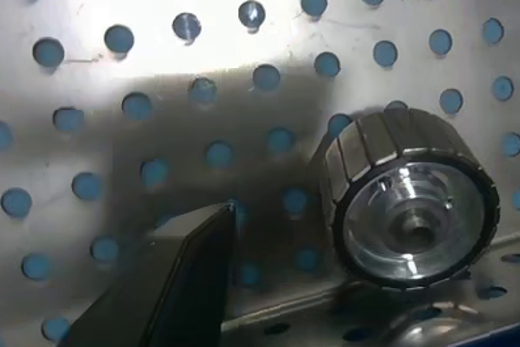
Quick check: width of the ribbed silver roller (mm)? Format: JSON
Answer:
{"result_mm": 37}
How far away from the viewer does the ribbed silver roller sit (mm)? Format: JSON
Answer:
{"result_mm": 116}
